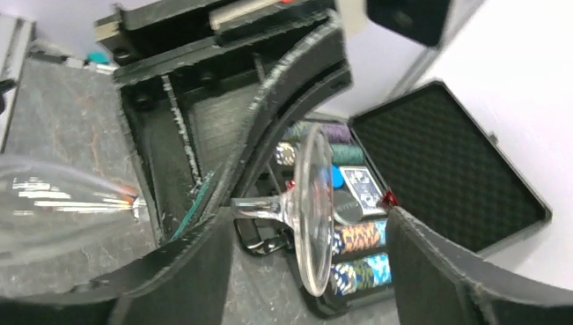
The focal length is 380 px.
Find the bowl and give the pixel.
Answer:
[31, 205]

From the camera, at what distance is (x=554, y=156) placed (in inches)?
23.43

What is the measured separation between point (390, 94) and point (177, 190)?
0.826 meters

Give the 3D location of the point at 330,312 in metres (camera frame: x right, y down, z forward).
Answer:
(0.054, 0.180, 0.451)

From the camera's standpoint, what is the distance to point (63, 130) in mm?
512

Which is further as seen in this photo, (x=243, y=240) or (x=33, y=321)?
(x=243, y=240)

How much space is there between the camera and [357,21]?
0.196m

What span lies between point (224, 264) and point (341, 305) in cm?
35.4

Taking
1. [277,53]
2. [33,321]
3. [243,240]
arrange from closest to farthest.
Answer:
1. [33,321]
2. [277,53]
3. [243,240]

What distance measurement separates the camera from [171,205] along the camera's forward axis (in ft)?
0.531

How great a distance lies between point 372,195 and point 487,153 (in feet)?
0.739

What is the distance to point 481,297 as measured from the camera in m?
0.065

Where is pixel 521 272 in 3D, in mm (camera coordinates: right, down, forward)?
(407, 190, 621)

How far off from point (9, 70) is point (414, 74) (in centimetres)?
74.7

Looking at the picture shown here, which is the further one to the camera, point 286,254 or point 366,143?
point 366,143

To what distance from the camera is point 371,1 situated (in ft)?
0.590

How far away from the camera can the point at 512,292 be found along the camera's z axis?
65mm

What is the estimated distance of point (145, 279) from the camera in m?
0.082
